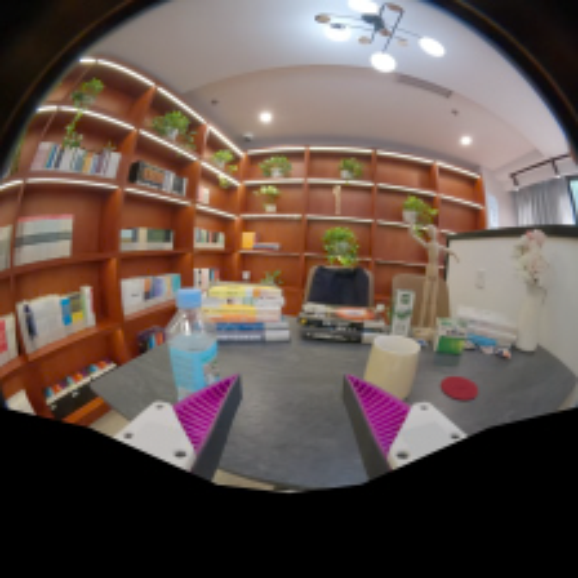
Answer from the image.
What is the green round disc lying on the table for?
The disc is red, not green; it may be a coaster.
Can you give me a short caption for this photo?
A gripper reaches over a dark table in a room lined with wooden bookshelves and plants.
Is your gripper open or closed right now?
My gripper is open.
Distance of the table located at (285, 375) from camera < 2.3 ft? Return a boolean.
True
